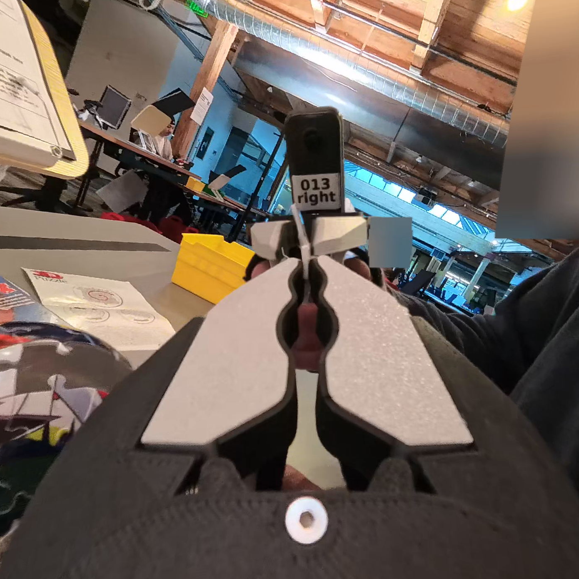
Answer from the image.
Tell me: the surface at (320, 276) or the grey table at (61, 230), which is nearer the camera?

surface at (320, 276)

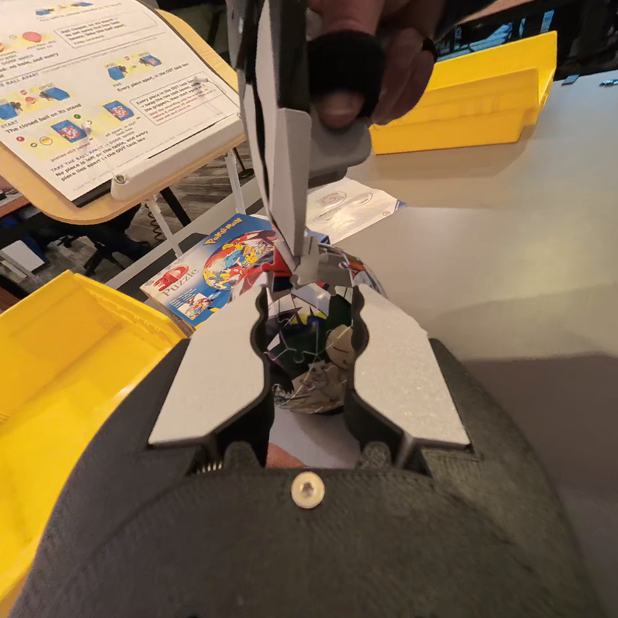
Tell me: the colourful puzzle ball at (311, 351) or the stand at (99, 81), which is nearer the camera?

colourful puzzle ball

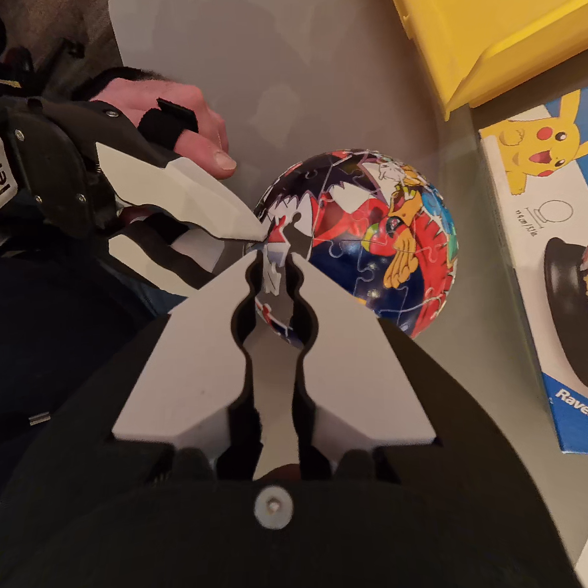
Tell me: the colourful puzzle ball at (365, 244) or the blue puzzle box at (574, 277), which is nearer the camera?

colourful puzzle ball

